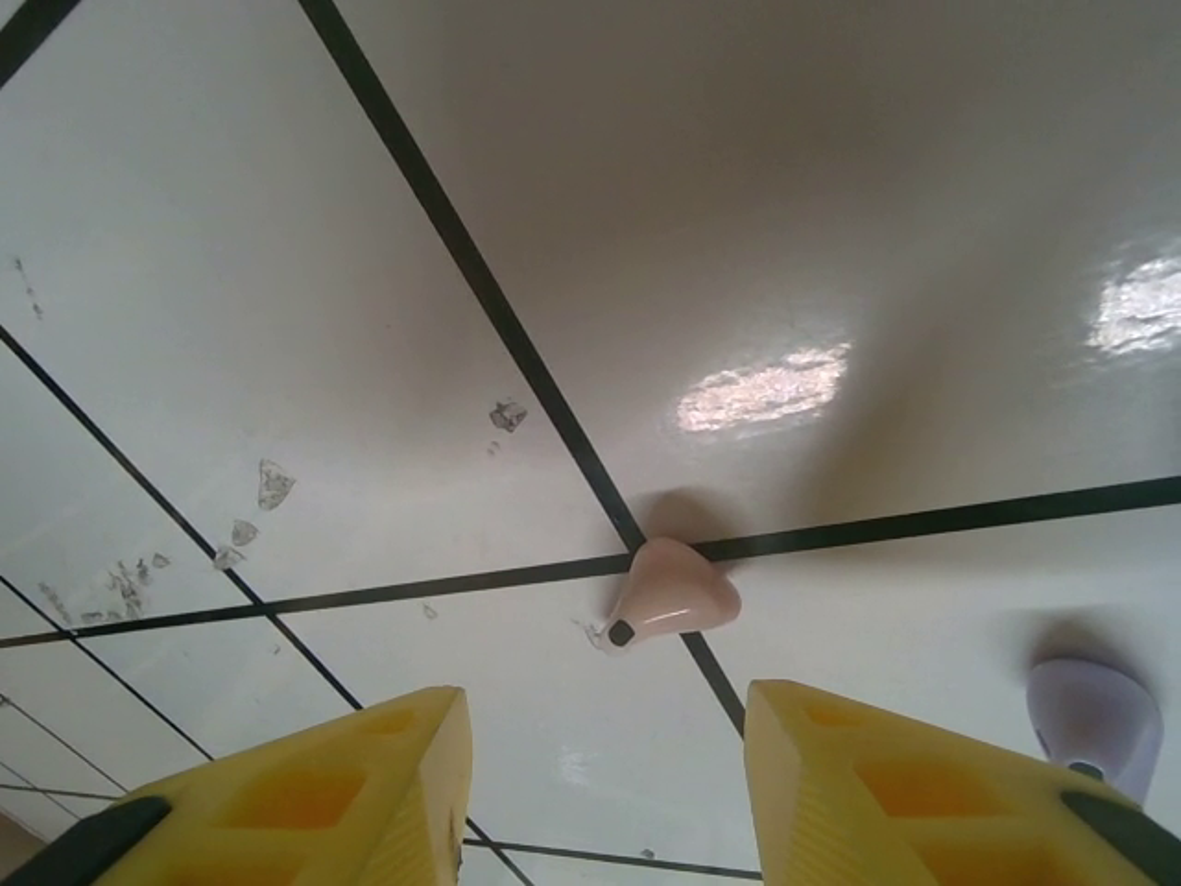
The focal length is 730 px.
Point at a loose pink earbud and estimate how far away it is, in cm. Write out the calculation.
Pixel: (668, 591)
Edges: (644, 544), (666, 634)
Size in pixels = sqrt((666 - 644)^2 + (634 - 544)^2) = 93 px
True size: about 1.3 cm
Distance = focal length * true size / size in pixels = 730 * 1.3 / 93 = 10.2 cm
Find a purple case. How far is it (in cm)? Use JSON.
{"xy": [1098, 722], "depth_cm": 9.1}
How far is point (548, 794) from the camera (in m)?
0.177
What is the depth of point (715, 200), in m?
0.076
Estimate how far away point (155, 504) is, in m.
0.153
